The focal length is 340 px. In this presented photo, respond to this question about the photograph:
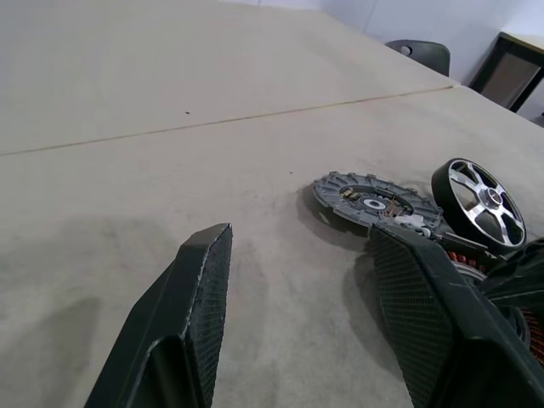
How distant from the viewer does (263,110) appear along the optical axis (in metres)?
0.322

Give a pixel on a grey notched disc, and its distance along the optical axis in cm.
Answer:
(370, 200), 23.4 cm

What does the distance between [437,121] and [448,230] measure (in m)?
0.242

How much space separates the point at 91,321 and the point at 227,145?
162mm

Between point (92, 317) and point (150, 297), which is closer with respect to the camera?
point (150, 297)

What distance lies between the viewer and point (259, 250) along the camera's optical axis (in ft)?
0.619

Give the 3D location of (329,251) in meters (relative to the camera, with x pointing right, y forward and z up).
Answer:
(0.034, 0.201, -0.027)

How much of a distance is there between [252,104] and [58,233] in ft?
0.705

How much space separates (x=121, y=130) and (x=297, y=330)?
18.9 cm

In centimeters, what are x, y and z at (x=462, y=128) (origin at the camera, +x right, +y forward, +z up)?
(24.7, 43.0, 10.0)

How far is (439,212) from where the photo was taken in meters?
0.222

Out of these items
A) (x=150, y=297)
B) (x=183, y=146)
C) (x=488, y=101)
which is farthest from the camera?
(x=488, y=101)

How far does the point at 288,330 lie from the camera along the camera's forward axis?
15.6 centimetres

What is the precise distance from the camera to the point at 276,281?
175 millimetres

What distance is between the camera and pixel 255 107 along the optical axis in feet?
1.058

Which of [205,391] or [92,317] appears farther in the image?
[92,317]

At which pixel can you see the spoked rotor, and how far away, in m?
(478, 201), 0.241 m

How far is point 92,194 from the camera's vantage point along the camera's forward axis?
7.51 inches

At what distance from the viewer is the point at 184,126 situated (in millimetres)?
268
